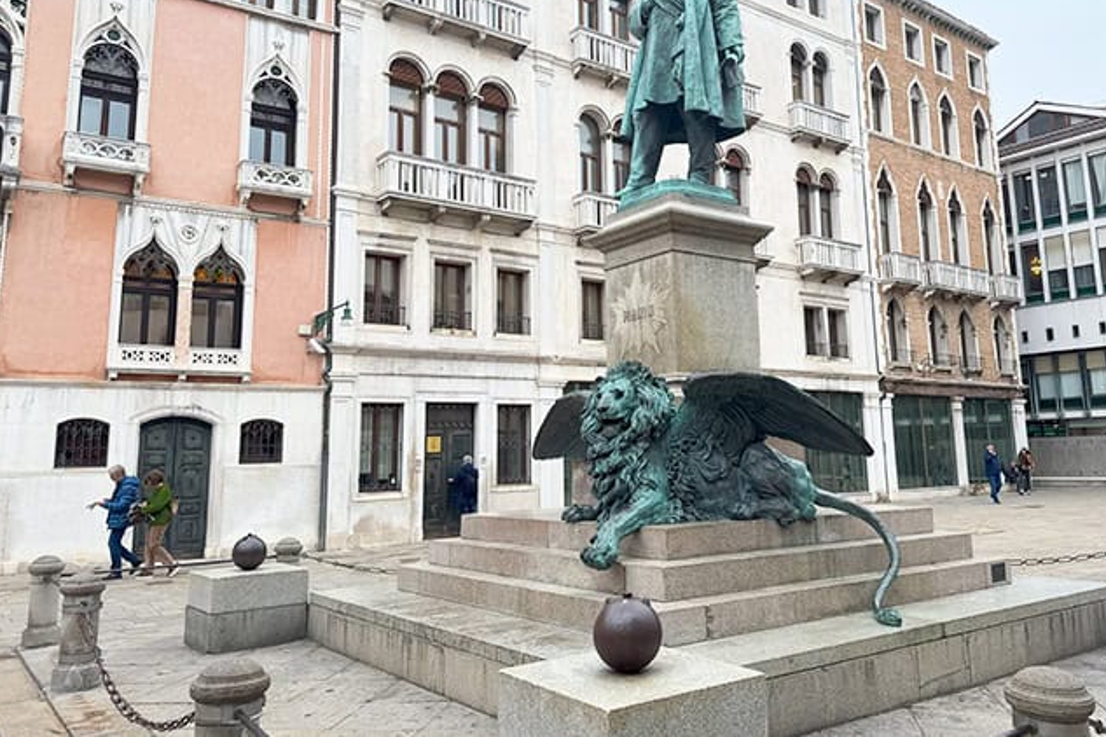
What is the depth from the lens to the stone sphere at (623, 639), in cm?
354.9
